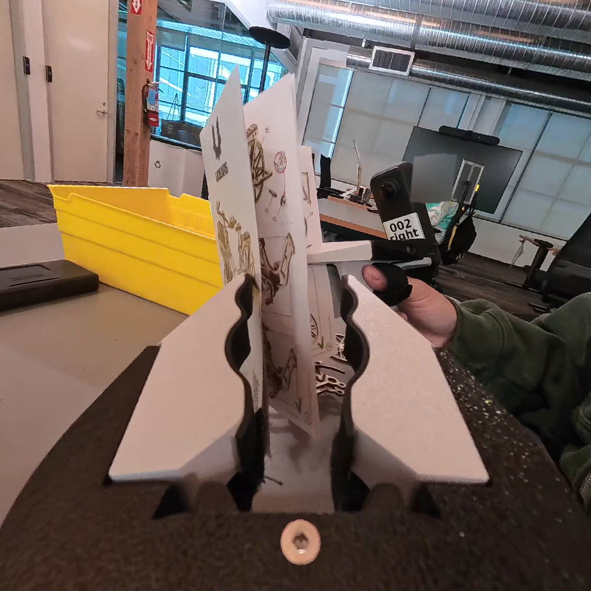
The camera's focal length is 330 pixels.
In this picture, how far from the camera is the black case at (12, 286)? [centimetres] 32.3
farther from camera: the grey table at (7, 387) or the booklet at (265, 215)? grey table
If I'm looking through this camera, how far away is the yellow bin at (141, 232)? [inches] 14.5
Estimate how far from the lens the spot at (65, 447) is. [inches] 2.6
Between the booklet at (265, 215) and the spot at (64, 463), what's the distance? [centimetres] 11.8
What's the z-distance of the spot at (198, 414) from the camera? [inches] 2.9
